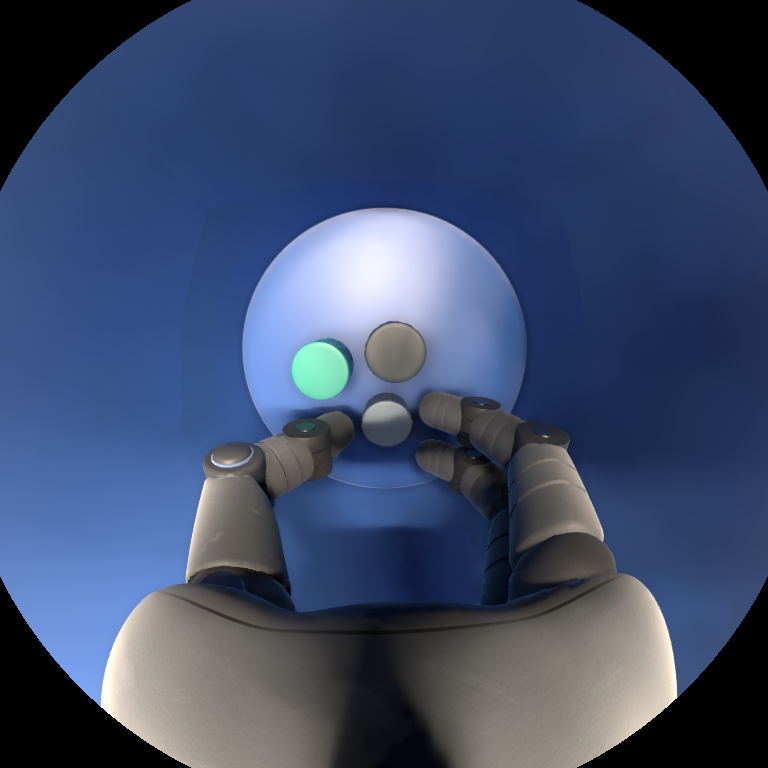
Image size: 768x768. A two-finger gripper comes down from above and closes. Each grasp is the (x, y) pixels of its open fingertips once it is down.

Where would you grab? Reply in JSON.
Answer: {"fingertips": [[347, 415], [424, 414]]}

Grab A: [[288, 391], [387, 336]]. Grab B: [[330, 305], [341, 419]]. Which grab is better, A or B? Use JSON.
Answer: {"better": "B", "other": "blocked"}

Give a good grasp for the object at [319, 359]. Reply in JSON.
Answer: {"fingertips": [[298, 332], [355, 397]]}

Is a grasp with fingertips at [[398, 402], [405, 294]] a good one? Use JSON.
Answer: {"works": true}

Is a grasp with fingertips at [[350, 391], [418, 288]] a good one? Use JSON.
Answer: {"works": false, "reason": "blocked"}

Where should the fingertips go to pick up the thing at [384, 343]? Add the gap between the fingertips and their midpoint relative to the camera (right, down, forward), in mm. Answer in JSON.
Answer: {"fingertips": [[361, 297], [427, 396]], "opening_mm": 75, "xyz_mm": [8, -22, 159]}

